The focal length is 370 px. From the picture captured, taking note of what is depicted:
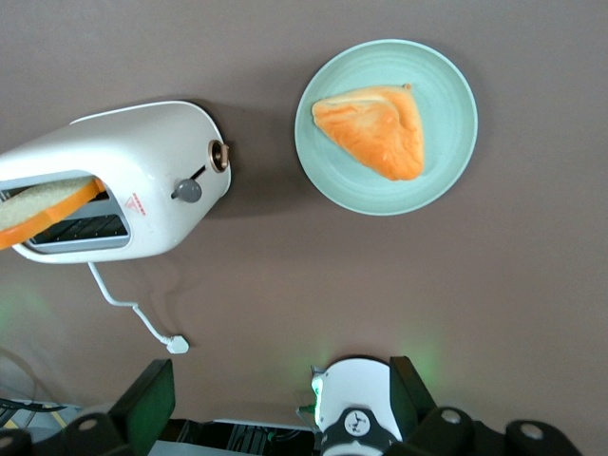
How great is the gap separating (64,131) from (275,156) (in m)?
0.243

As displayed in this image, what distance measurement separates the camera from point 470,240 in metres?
0.484

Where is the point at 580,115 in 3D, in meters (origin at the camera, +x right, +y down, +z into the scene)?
(0.290, -0.121, 0.385)

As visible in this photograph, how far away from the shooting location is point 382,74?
15.50 inches

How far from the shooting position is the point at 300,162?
468 mm

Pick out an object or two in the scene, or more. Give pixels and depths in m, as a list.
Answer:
- small grey button [188,192]: 0.346 m
- green plate [455,142]: 0.411 m

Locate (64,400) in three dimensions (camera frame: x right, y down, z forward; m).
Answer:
(-0.616, 0.434, 0.915)

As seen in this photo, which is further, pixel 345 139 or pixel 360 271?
pixel 360 271

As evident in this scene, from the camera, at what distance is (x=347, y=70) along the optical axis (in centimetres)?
39.6

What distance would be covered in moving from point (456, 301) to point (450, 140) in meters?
0.251

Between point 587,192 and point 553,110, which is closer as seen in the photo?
point 553,110

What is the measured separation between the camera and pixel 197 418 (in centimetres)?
84.6

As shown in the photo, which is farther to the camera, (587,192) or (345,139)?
(587,192)

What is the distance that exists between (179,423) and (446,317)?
0.693 m

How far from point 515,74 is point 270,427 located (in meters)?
0.803

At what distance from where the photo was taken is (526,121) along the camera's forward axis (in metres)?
0.398

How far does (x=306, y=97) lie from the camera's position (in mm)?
404

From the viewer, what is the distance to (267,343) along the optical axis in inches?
26.10
